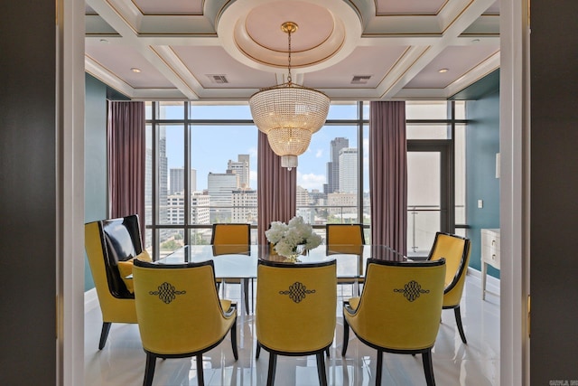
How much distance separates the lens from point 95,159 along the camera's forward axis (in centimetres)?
367

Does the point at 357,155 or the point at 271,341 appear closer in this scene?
the point at 271,341

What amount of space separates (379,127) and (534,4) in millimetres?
4060

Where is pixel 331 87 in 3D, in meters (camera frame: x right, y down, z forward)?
(0.62, -1.53, 4.05)

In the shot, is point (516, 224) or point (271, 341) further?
point (271, 341)

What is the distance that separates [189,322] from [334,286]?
881 mm

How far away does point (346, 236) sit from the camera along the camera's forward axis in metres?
3.52

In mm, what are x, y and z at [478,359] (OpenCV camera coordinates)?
(1525, 1339, 2262)

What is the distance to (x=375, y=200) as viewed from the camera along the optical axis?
15.0 feet

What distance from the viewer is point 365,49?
295cm

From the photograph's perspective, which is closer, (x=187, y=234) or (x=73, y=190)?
(x=73, y=190)

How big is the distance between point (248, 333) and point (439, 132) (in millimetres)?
4336

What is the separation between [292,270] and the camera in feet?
5.26

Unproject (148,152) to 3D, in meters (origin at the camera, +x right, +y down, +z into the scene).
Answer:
(-2.35, -0.68, 4.70)

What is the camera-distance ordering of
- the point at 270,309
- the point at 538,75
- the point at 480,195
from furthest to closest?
the point at 480,195
the point at 270,309
the point at 538,75

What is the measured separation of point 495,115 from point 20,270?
4.91 m

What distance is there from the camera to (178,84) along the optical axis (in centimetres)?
365

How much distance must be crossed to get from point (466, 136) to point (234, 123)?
3872mm

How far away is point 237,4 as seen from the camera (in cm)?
204

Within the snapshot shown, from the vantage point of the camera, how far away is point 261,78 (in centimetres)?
367

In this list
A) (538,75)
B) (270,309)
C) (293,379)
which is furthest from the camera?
(293,379)

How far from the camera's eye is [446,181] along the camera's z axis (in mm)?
4789

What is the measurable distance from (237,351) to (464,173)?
4451 mm
